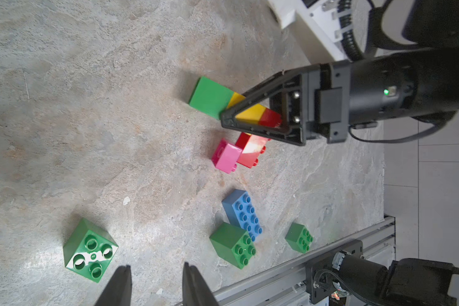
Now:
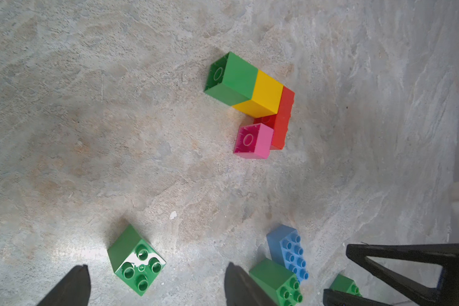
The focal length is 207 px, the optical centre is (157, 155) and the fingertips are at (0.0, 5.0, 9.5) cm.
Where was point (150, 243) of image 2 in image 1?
[106, 232]
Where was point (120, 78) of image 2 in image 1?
[45, 73]
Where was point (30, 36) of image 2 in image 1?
out of view
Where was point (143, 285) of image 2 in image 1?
[97, 272]
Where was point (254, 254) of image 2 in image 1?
[212, 221]
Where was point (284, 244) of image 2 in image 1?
[236, 206]
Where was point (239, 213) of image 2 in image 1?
[192, 186]
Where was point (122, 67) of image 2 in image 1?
[46, 62]
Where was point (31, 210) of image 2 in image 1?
out of view
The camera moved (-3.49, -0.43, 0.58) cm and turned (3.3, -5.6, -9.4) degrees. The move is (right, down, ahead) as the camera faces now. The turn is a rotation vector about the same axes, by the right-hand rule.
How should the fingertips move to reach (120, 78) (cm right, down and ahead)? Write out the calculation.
In image 1: (45, 73)
Lens distortion: small
Corrected for the turn = (45, 73) rotated by (-3.3, 5.6, 9.4) degrees = (85, 75)
Shift in x = 85 − 120 = -35 px
Pixels from centre = 85 − 157 = -72 px
Depth = (focal length × move right − pixels from centre × move ahead) / shift = (207 × (-3.49) − (-72) × 0.58) / (-35) = (-722.43 − (-41.76)) / (-35) = -680.67 / (-35) = 19.4 cm
Right of the camera ≈ -3.5 cm
Down from the camera ≈ -6.8 cm
Offset = (right, down, depth) − fingertips = (-3.5, -6.8, 19.4) − (0.0, 5.0, 9.5) = (-3.5, -11.8, 9.9) cm
Between the fingers? no
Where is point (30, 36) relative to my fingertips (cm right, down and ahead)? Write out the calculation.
In image 1: out of view, so can't triangulate
Depth ≈ 16.3 cm
Right of the camera ≈ -10.0 cm
Down from the camera ≈ -8.8 cm
Offset = (right, down, depth) − fingertips = (-10.0, -8.8, 16.3) − (0.0, 5.0, 9.5) = (-10.0, -13.8, 6.8) cm
Between the fingers? no
